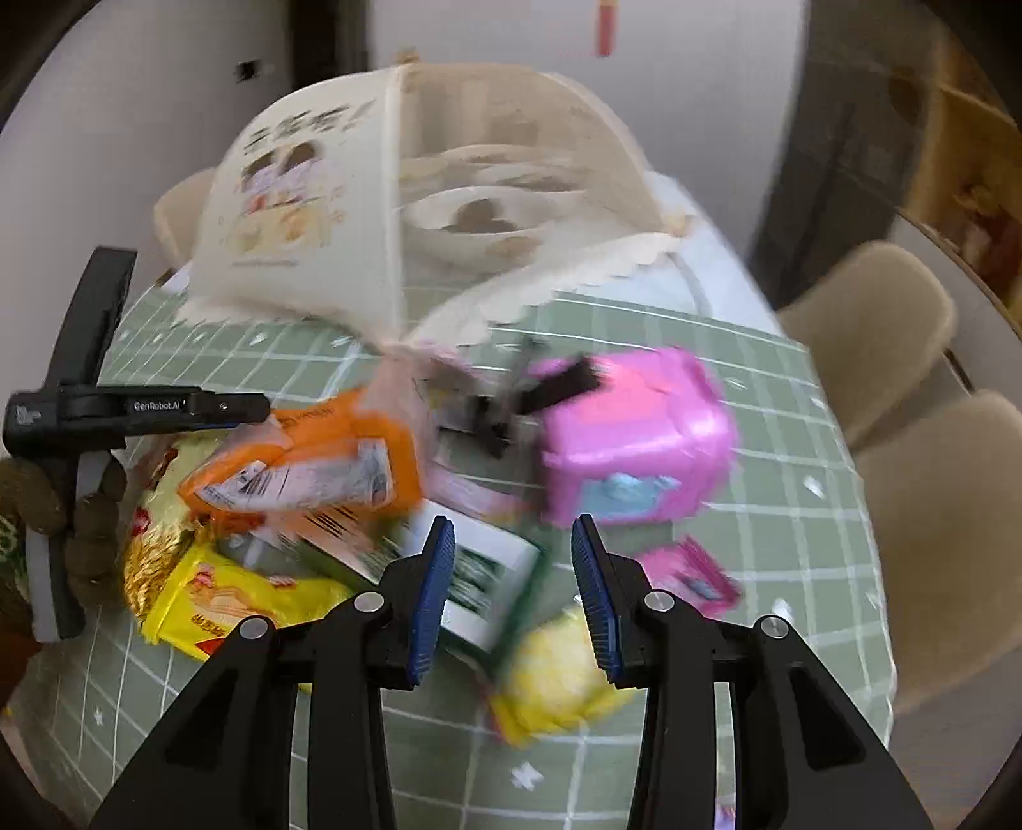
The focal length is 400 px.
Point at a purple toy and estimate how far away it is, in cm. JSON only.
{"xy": [644, 447], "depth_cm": 16.3}
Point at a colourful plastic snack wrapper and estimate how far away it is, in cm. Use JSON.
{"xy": [207, 595], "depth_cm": 15.5}
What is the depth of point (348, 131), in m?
0.250
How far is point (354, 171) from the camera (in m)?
0.256
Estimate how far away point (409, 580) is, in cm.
8.6
